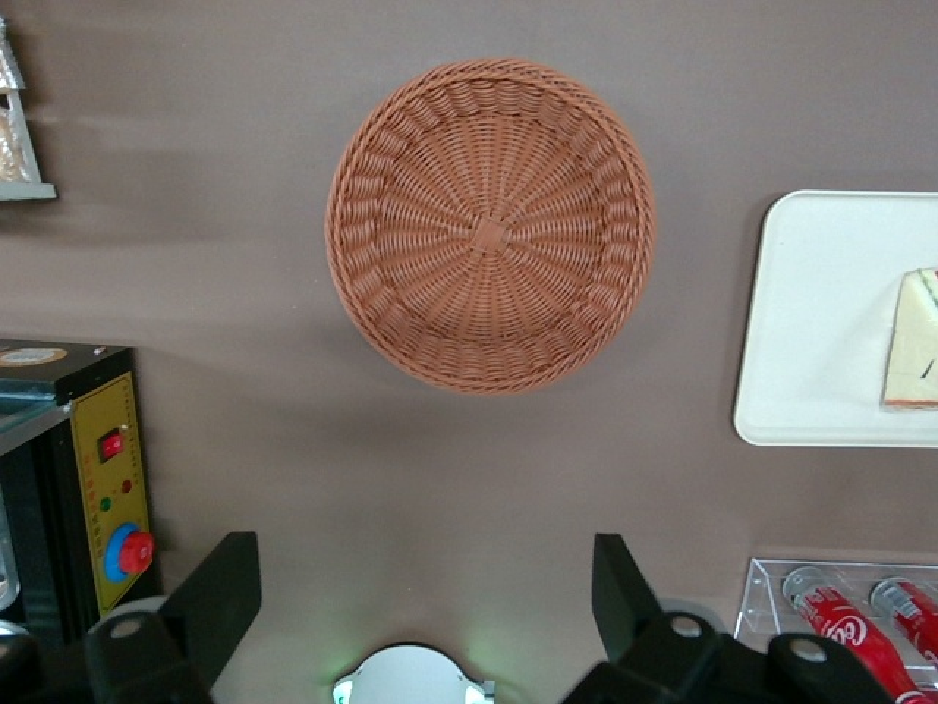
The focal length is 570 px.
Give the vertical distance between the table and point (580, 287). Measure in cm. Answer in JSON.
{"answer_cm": 1.9}
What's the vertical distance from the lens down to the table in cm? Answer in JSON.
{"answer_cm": 57.0}
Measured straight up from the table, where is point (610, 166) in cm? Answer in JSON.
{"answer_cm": 4.1}
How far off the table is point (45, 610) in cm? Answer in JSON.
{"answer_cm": 14.2}
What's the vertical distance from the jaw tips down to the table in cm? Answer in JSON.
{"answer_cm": 42.8}
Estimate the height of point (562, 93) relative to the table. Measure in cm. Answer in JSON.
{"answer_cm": 6.0}
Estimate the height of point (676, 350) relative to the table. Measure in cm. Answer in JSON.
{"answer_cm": 0.0}
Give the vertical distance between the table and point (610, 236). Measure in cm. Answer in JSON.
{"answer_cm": 2.6}
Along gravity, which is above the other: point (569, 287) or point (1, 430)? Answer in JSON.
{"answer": "point (1, 430)"}
